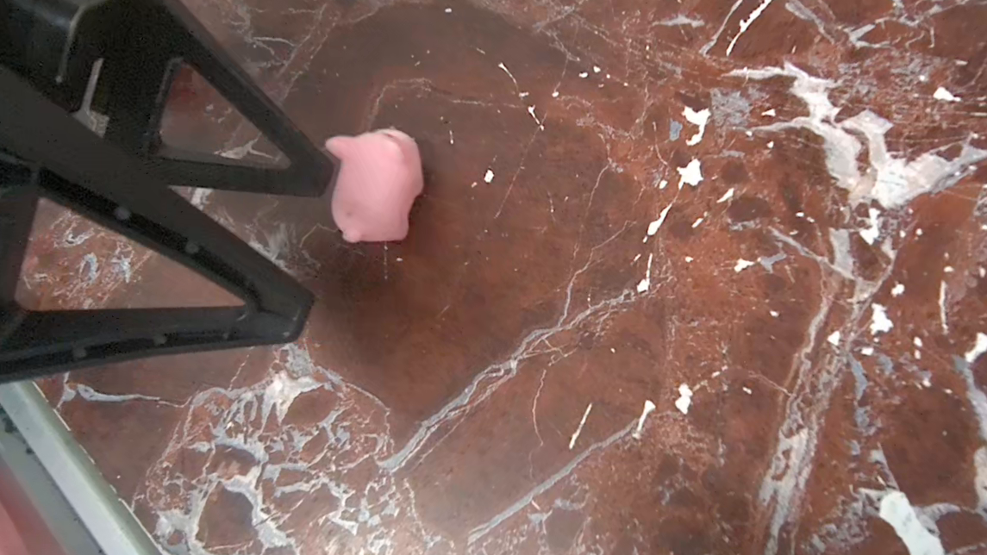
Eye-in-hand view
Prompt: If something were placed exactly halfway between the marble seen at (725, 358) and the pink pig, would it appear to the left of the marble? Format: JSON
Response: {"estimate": "yes"}

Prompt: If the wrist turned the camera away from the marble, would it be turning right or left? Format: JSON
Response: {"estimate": "left"}

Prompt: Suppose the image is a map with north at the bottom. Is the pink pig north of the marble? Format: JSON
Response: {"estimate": "no"}

